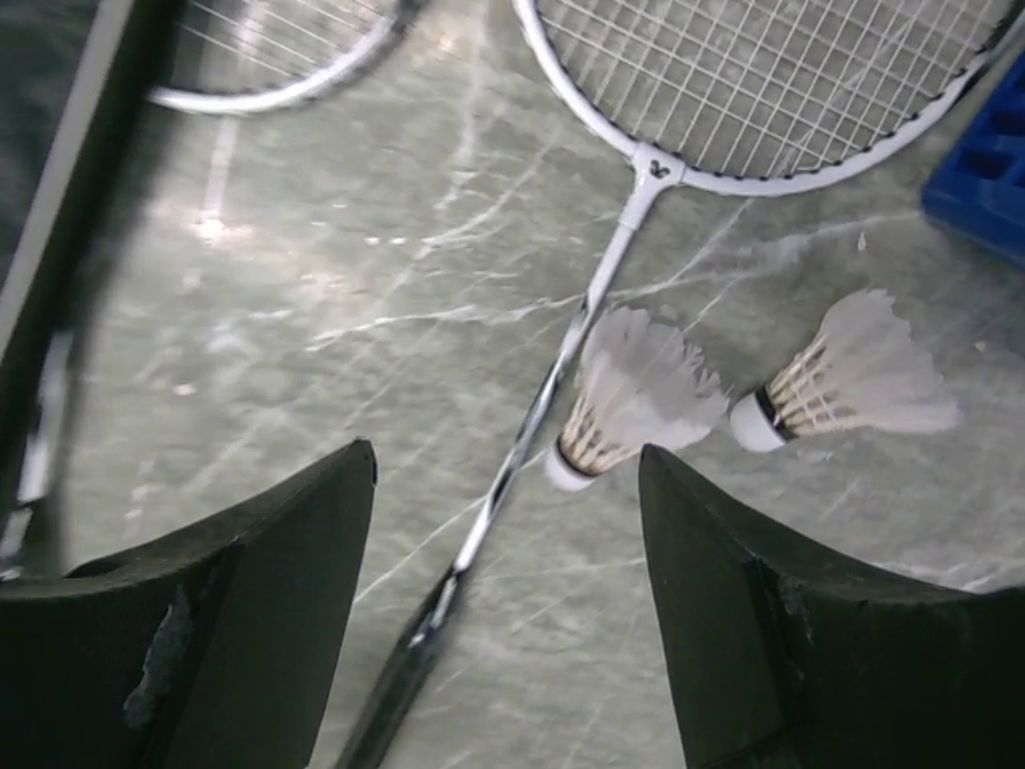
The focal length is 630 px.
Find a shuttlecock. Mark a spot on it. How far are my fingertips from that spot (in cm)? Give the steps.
Where the fingertips would meet: pixel (501, 459), depth ≈ 14.9 cm
Shuttlecock: pixel (862, 375), depth ≈ 23.8 cm
Forward = object depth − fingertip depth = 23.8 − 14.9 = 8.9 cm
Right of the fingertips ≈ 13.4 cm
Down from the fingertips ≈ -2.1 cm
Distance = √(forward² + right² + down²) = √(8.9² + 13.4² + (-2.1)²) = 16.2 cm
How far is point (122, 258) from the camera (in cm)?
27.8
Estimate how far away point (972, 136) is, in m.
0.23
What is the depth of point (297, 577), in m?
0.10
